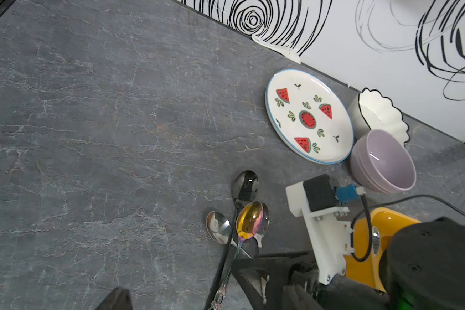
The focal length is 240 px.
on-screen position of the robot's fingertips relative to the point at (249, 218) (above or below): below
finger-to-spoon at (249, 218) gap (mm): 249
